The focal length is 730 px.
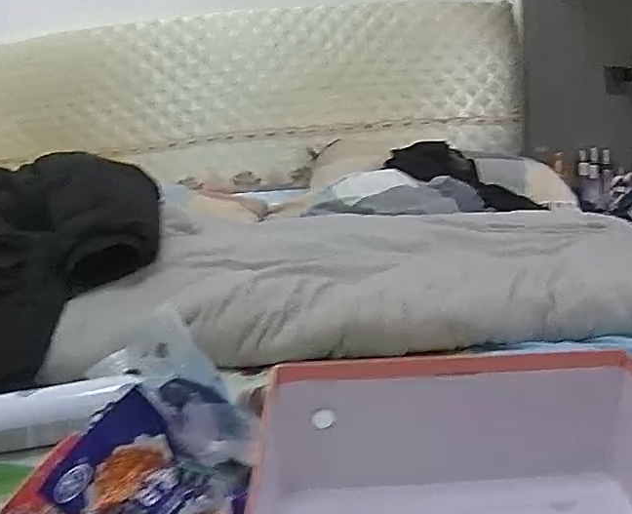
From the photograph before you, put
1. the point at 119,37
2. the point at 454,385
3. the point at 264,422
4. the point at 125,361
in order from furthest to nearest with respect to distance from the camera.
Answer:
the point at 119,37 → the point at 125,361 → the point at 454,385 → the point at 264,422

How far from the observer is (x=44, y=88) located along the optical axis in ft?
6.473

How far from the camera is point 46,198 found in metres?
0.993

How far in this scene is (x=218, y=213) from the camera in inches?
52.64

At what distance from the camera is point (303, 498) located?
22.87 inches

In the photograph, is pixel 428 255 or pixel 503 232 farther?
pixel 503 232

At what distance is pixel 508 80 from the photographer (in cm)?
208.0

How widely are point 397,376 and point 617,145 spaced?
1.853m

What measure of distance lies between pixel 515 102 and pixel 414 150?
19.74 inches

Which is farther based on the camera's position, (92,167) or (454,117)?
(454,117)

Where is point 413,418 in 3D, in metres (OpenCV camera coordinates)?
(0.082, 0.130, 0.581)

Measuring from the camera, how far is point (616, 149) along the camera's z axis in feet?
7.008

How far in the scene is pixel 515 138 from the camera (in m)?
2.110

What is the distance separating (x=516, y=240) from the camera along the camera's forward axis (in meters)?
1.137

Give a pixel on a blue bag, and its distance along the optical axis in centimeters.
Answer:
(118, 483), 49.5 centimeters

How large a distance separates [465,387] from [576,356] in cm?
10.0

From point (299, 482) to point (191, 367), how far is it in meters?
0.186

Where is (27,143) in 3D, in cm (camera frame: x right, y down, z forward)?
(-82.7, -35.2, 199.1)
